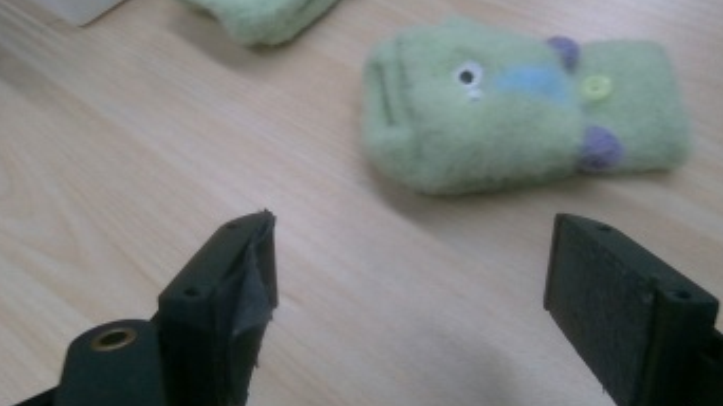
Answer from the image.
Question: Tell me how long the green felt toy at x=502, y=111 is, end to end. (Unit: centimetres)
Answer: 11.2 cm

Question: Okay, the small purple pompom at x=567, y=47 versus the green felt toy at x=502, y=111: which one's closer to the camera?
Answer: the green felt toy

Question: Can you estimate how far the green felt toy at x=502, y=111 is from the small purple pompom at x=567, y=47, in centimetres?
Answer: 4.9 cm

